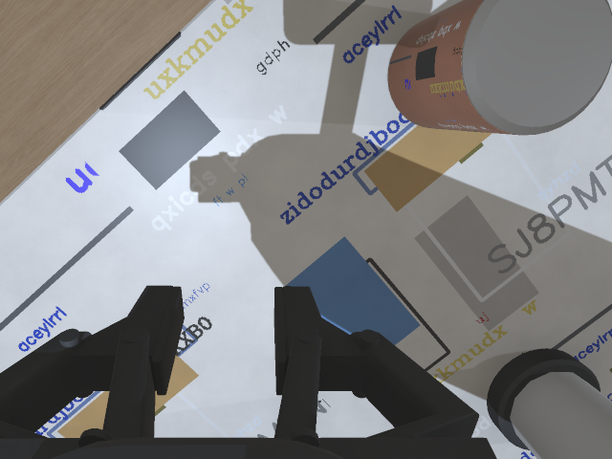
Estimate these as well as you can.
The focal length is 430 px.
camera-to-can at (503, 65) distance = 206mm
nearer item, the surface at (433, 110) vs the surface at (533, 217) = the surface at (433, 110)
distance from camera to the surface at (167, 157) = 297mm
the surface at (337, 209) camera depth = 327mm
